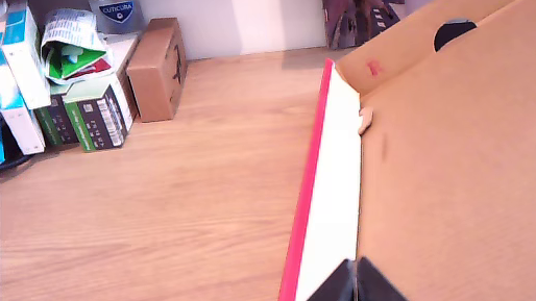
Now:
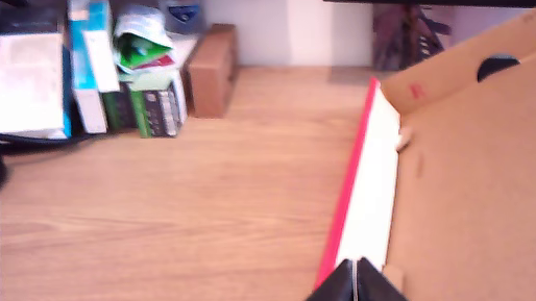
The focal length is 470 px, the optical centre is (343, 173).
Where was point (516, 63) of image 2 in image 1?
[473, 26]
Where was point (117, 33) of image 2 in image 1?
[43, 43]
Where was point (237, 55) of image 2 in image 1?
[182, 50]
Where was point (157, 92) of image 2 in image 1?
[94, 101]
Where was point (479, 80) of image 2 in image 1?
[437, 49]
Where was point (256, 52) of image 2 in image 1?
[202, 44]
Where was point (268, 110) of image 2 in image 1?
[221, 106]
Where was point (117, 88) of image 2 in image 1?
[49, 102]
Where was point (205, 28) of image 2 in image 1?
[144, 25]
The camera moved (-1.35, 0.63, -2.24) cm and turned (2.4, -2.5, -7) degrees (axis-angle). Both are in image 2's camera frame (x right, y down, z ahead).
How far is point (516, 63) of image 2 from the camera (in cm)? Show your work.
Match in image 1: (473, 26)
Lens distortion: small
Without the rotation = (473, 26) rotated by (-2.4, 2.5, 7) degrees = (510, 64)
Disparity in x = 510 − 516 = -6 px, too small to triangulate
Depth ≈ 44.0 cm
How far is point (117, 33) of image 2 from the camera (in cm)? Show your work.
Match in image 1: (43, 43)
Lens distortion: small
Without the rotation = (43, 43) rotated by (-2.4, 2.5, 7) degrees = (90, 34)
Disparity in x = 90 − 117 = -27 px
Pixels from centre = 90 − 343 = -253 px
Depth = (focal length × move right − pixels from centre × move ahead) / disparity = (470 × (-1.35) − (-253) × (-2.24)) / (-27) = (-634.5 − 566.72) / (-27) = -1201.22 / (-27) = 44.5 cm
